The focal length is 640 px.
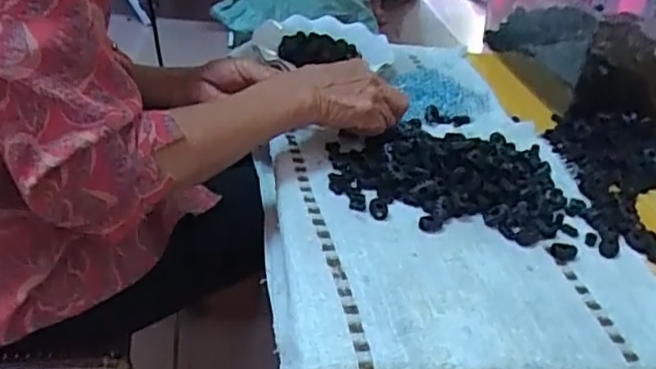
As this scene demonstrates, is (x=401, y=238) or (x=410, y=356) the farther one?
(x=401, y=238)

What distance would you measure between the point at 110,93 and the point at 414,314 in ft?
0.913

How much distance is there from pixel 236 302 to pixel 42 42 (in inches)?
27.64

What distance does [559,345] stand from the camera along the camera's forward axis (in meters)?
0.479

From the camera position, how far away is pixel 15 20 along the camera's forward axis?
0.406m

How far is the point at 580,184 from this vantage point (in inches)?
25.52

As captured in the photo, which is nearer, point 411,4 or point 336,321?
point 336,321

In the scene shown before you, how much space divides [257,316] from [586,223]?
0.603 m

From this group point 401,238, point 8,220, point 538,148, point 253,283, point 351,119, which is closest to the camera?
point 8,220

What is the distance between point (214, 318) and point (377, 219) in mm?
577

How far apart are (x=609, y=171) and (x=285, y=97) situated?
36.1 centimetres

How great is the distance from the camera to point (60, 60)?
1.404 feet

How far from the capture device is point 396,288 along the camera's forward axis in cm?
50.2

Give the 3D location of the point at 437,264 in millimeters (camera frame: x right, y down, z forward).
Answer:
(91, 66, 532)

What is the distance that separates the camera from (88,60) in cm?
44.0

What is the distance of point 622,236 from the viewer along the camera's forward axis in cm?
59.9

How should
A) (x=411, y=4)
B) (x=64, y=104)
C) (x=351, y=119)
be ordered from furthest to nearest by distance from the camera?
(x=411, y=4)
(x=351, y=119)
(x=64, y=104)

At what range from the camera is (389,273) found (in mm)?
518

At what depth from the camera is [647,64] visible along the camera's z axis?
0.790 metres

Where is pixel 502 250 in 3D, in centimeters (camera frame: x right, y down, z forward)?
(15.1, 5.7, 56.0)

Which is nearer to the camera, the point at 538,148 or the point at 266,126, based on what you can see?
the point at 266,126

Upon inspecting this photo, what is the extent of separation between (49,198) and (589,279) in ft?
1.445

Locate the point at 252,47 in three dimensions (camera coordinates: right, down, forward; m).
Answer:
(-0.099, -0.179, 0.822)
